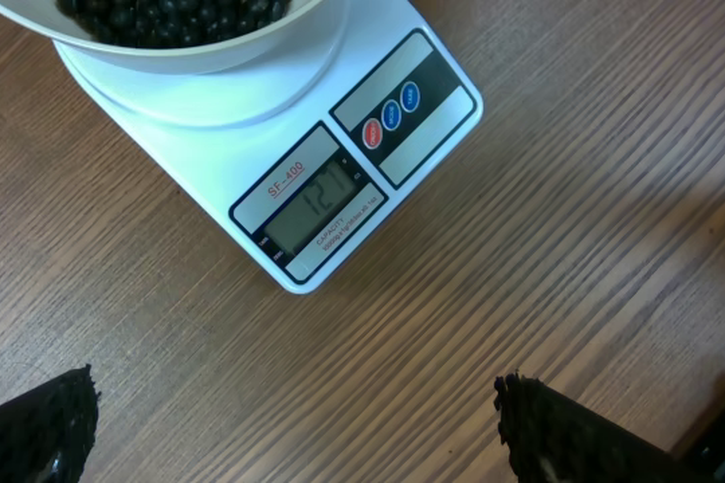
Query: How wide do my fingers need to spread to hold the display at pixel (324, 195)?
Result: 2.1 centimetres
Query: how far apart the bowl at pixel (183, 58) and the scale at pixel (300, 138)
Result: 9.2 centimetres
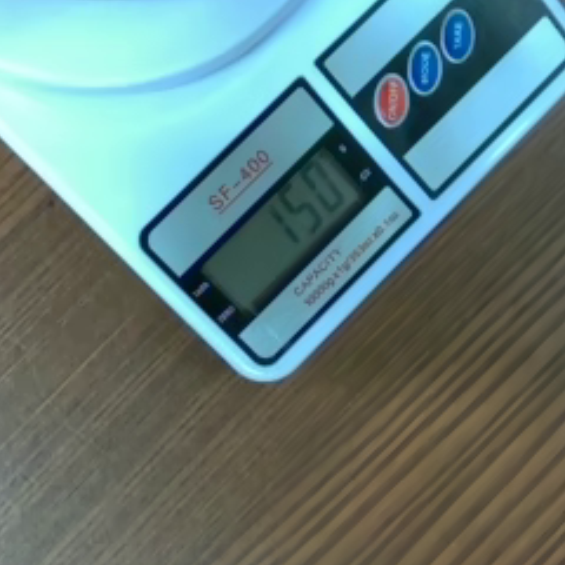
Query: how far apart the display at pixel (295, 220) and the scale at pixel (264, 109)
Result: 3.3 centimetres
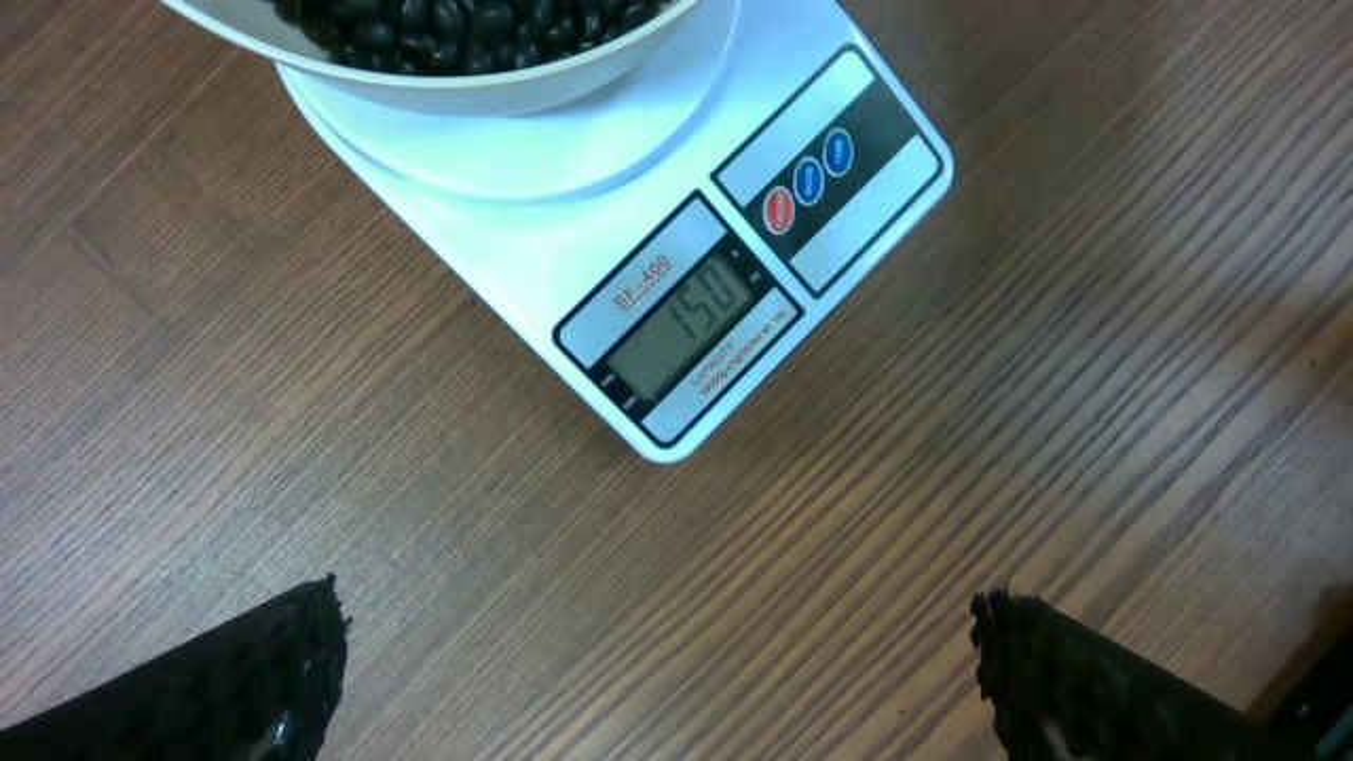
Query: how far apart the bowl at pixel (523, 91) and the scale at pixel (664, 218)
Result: 8.3 centimetres
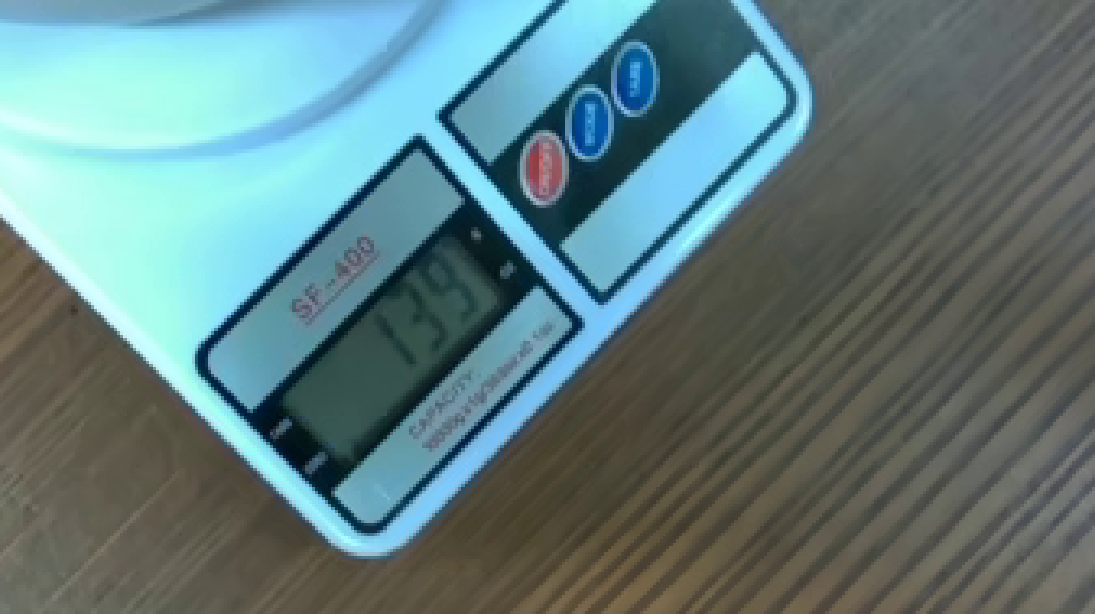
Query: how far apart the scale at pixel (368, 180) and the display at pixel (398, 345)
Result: 3.5 centimetres
